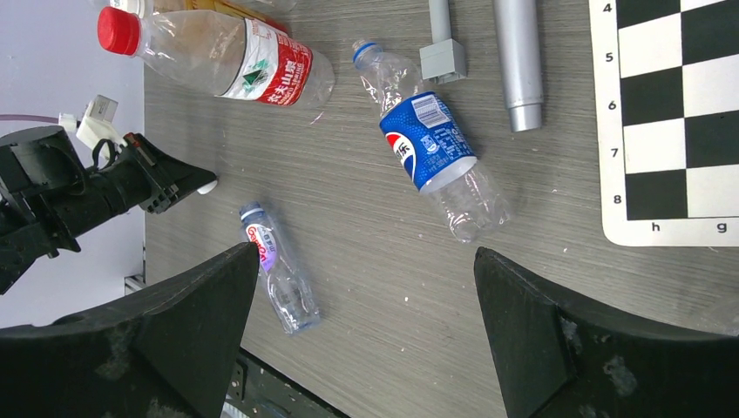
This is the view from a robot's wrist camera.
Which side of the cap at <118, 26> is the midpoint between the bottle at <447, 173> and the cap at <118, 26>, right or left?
right

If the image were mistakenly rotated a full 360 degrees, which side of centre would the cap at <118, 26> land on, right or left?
left

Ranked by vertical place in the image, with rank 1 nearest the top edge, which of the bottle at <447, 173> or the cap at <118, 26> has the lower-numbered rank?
the cap

